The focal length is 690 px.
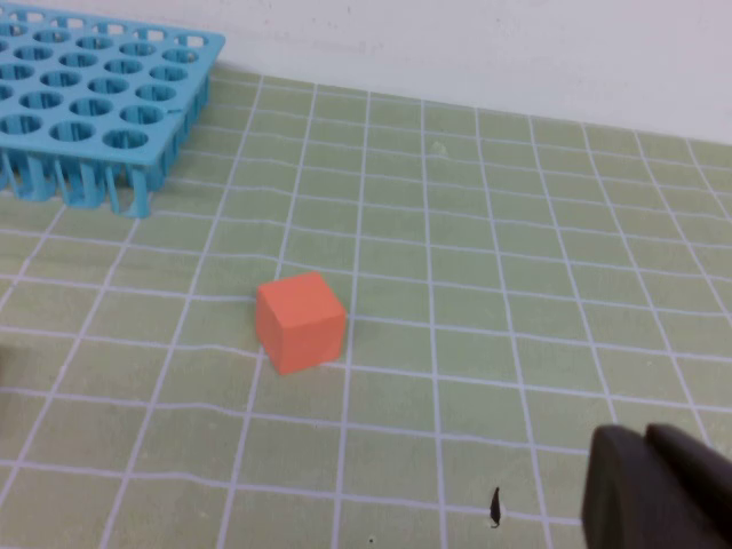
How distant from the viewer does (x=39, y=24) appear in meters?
0.531

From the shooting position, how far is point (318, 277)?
0.369 m

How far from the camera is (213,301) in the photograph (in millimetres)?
400

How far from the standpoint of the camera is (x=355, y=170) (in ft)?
1.720

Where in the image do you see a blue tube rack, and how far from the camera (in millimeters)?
(93,109), 464 millimeters

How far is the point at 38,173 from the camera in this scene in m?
0.433

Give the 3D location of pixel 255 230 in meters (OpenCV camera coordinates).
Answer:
(-0.067, -0.035, 0.455)

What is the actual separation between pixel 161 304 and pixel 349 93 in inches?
12.11

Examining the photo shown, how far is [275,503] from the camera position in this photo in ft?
1.011

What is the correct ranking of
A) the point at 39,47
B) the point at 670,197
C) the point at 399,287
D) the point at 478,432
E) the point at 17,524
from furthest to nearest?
the point at 670,197, the point at 39,47, the point at 399,287, the point at 478,432, the point at 17,524

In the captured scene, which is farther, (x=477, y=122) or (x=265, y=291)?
(x=477, y=122)

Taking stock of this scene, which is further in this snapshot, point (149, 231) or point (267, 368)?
point (149, 231)

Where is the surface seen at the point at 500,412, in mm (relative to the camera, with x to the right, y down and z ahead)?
(75, 68, 364)

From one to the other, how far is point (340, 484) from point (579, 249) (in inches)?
10.19

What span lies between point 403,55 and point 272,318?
1.117ft

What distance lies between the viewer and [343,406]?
1.160 feet

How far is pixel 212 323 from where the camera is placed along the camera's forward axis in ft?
1.271

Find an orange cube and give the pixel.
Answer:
(300, 321)

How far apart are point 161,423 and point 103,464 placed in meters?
0.032
